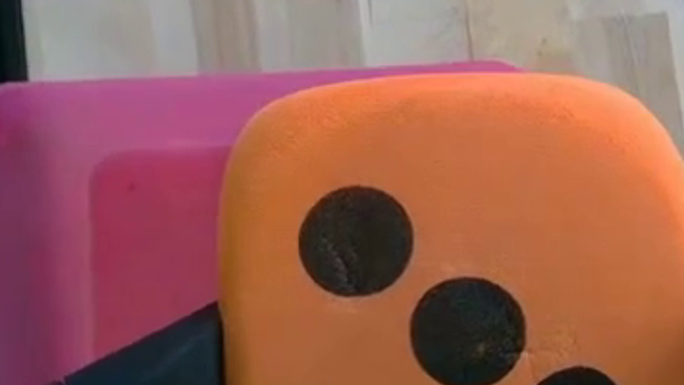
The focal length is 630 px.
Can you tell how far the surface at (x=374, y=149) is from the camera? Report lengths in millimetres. 90
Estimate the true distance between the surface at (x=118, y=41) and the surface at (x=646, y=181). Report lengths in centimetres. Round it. 25
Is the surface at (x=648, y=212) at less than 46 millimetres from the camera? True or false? false
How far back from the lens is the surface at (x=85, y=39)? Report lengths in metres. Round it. 0.28
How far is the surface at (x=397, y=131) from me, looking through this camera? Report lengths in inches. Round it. 4
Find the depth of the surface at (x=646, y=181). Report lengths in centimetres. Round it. 9
